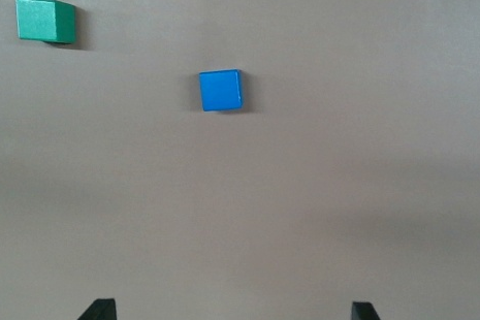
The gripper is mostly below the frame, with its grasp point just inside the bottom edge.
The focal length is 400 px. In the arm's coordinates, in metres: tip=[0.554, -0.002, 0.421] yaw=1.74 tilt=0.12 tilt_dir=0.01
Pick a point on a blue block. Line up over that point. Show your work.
Blue block: at (219, 86)
Where the gripper would land: (259, 140)
Offset right in the image ~ -0.047 m
Offset up in the image ~ 0.079 m
Image right, in the arm's axes = (cos(yaw), sin(yaw)) = (cos(1.74), sin(1.74)) = (-0.168, 0.986)
Image up, in the arm's axes = (-sin(yaw), cos(yaw)) = (-0.986, -0.168)
Move = offset right * image right + offset up * image up = -0.047 * (-0.168, 0.986) + 0.079 * (-0.986, -0.168) = (-0.070, -0.060) m
Goal = tip + move = (0.554, -0.002) + (-0.070, -0.060) = (0.484, -0.062) m
Distance to move = sqrt((-0.070)**2 + (-0.060)**2) = 0.092 m
Lined up already (within 0.02 m)? 0.092 >= 0.02, so no
